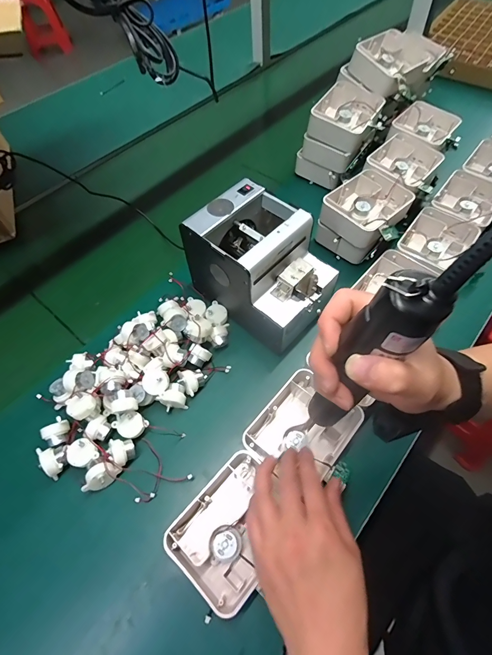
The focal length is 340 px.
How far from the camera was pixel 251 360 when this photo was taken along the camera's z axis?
48.9 centimetres

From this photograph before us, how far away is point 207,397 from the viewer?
465 mm

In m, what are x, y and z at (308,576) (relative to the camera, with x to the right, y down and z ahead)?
(0.049, 0.196, 0.265)

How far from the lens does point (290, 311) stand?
1.439ft

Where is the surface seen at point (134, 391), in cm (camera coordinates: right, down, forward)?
(-14.4, 8.3, 43.9)

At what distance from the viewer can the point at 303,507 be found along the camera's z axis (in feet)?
0.97

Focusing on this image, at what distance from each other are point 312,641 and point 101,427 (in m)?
0.31

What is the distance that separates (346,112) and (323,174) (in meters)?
0.11

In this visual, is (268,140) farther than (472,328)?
Yes

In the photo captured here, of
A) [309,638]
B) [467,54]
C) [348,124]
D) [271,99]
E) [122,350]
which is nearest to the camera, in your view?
[309,638]

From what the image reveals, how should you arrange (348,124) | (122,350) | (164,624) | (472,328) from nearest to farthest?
(164,624) → (122,350) → (348,124) → (472,328)

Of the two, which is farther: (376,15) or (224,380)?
(376,15)

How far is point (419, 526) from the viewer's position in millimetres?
418

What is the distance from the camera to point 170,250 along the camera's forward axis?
24.55 inches

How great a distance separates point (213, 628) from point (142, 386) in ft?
0.87

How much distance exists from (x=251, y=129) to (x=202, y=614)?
1.21 metres

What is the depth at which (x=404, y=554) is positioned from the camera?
412 mm

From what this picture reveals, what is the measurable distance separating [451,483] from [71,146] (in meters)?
1.17

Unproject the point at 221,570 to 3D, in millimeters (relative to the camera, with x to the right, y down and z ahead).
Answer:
(-26, 259, 359)

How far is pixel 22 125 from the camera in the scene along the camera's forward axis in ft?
2.87

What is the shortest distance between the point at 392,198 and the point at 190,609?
62.9 centimetres

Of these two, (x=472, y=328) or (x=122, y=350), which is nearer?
(x=122, y=350)

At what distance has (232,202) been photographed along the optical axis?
445mm
